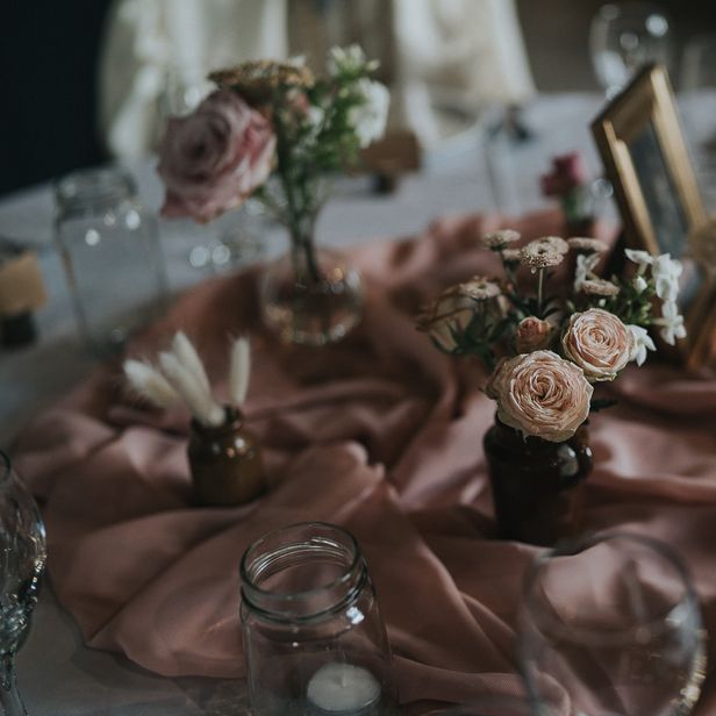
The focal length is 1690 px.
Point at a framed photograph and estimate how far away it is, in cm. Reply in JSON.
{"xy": [661, 199], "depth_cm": 119.7}
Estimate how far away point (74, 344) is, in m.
1.32
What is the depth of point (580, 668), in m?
0.82
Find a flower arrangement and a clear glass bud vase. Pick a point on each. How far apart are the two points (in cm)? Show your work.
Flower arrangement: at (281, 171), depth ~ 118.8 cm
Clear glass bud vase: at (310, 291), depth ~ 125.1 cm
Gap in the image plane ~ 8.1 cm
Depth gap = 125.1 - 118.8 = 6.3 cm
Distance = sqrt(gap in the image plane**2 + depth gap**2) = sqrt(8.1**2 + 6.3**2) = 10.3 cm
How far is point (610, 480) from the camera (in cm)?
106.8
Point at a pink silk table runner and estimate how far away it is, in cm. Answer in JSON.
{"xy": [399, 494], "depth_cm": 108.0}
